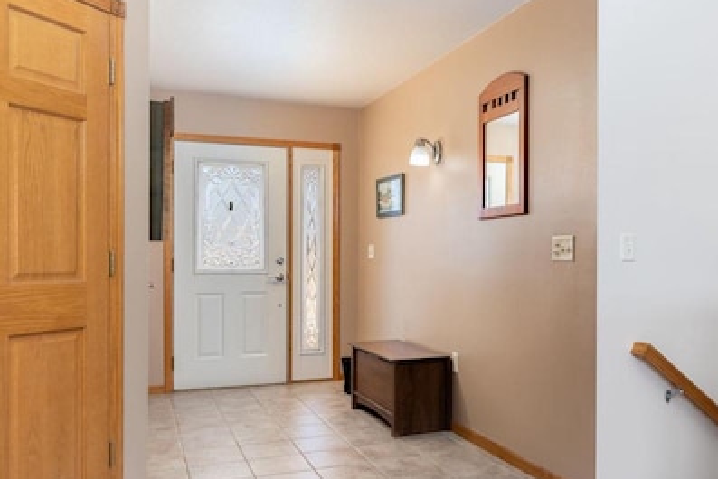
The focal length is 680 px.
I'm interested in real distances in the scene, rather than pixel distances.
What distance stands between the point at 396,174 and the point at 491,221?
1490mm

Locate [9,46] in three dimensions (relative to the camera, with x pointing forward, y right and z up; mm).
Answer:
(2391, -1125, 626)

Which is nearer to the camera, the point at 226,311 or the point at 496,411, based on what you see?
the point at 496,411

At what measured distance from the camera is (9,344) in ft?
7.76

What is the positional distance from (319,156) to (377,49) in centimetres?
181

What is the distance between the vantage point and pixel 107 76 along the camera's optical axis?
2.71 m

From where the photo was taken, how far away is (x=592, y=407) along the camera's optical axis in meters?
2.90

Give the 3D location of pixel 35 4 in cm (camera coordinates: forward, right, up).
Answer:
(247, -108, 79)

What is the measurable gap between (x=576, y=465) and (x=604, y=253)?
3.21 feet

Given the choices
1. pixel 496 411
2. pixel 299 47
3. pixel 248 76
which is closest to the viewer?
pixel 496 411

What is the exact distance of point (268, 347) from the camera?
583 centimetres

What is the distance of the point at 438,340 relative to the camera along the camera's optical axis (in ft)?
14.7

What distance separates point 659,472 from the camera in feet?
9.76

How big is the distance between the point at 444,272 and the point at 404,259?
69cm

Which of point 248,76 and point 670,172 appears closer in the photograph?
point 670,172

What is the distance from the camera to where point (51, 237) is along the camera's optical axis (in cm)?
250

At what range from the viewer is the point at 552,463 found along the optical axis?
3.17 metres

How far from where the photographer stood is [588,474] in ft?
9.51

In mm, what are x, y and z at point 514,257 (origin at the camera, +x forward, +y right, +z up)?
(3570, 829, -96)

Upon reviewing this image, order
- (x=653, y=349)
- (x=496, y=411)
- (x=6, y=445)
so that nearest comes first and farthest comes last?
(x=6, y=445)
(x=653, y=349)
(x=496, y=411)

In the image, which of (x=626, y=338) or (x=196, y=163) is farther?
(x=196, y=163)

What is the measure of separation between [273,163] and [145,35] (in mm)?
3013

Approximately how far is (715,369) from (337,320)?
3.47 metres
